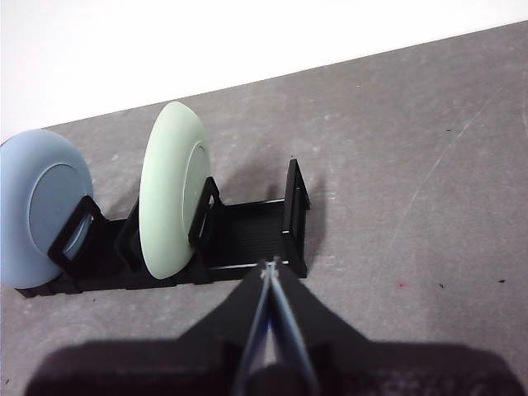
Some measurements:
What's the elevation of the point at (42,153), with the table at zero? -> Its height is 169 mm.
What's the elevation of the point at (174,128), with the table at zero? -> It's 184 mm up.
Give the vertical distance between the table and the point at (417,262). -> It's 0 mm up.
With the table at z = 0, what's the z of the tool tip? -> The tips are 243 mm up.
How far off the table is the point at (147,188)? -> Its height is 166 mm.
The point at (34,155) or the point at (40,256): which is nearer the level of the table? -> The point at (40,256) is lower.
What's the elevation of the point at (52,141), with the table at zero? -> Its height is 167 mm.
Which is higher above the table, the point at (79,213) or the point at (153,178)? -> The point at (153,178) is higher.
